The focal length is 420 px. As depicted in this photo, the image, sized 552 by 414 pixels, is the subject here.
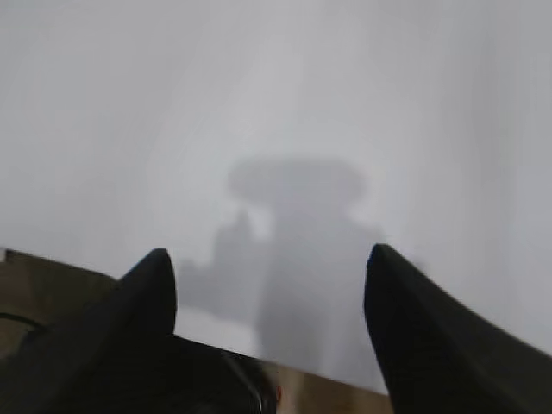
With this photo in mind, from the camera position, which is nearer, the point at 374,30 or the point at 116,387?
the point at 116,387

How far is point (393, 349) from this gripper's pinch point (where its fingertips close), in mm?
37

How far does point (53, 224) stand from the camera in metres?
0.258

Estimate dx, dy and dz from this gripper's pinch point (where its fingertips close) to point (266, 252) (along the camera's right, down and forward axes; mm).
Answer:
(-6, 11, 132)

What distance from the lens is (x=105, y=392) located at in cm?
7.1

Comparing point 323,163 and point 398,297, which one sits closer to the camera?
point 398,297

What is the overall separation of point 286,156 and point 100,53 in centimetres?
14.0

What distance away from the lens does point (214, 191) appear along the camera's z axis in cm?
26.1

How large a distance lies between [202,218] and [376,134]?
121 mm

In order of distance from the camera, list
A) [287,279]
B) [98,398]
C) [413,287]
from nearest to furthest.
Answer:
[98,398] < [413,287] < [287,279]

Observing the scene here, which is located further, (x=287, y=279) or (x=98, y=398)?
(x=287, y=279)

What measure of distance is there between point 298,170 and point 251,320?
0.094m

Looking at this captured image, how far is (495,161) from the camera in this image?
264 millimetres

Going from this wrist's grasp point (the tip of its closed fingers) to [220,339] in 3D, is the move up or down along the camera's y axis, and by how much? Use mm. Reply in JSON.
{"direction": "down", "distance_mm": 59}

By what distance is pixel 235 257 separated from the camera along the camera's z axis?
0.828ft

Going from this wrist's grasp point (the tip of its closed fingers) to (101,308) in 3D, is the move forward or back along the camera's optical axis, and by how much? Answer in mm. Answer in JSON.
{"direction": "back", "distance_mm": 36}

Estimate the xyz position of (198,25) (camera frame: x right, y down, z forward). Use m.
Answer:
(-0.053, -0.110, 0.283)

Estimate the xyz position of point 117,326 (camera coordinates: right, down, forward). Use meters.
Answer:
(-0.030, 0.025, 0.079)

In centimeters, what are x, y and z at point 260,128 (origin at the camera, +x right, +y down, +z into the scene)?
(-1.1, -4.0, 26.9)

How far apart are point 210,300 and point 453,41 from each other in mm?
227

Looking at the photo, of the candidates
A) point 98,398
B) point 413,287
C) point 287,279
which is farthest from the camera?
point 287,279

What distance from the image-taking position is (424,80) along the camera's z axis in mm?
276

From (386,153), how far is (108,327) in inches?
8.55

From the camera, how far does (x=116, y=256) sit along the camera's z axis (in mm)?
252

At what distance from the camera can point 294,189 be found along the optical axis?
26.1 centimetres

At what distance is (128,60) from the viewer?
0.278 metres
